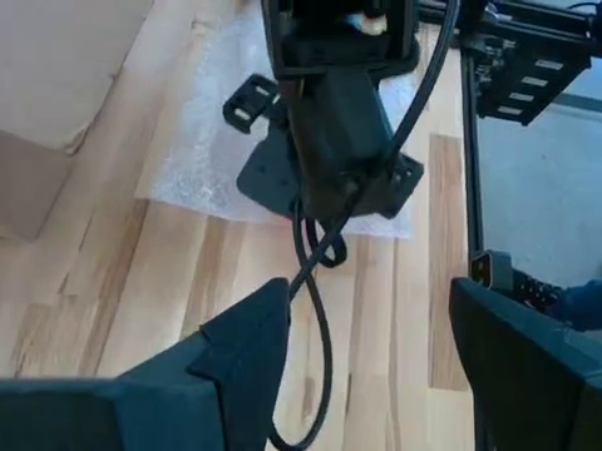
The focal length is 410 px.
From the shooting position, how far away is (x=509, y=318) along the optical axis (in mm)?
76

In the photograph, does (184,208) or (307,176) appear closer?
(307,176)

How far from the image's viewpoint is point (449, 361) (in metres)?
0.435

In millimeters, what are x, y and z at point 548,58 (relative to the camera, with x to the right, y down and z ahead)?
(411, -278, 638)

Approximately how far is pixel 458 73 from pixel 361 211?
45.9 centimetres

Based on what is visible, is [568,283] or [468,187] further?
[568,283]

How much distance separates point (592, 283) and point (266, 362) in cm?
130.1

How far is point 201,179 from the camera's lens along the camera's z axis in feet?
1.644

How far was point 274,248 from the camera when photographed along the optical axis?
47.2 centimetres

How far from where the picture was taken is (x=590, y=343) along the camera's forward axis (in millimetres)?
65

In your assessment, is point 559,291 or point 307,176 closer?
point 307,176

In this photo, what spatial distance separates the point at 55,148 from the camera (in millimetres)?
246

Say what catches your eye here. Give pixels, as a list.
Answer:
- cable [315,288]

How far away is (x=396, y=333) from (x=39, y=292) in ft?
1.242

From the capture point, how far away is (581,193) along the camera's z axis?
1.459 m

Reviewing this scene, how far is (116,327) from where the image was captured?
0.430m

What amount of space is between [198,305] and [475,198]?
365 millimetres

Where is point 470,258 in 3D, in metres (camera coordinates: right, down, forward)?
(0.208, 0.041, 0.480)
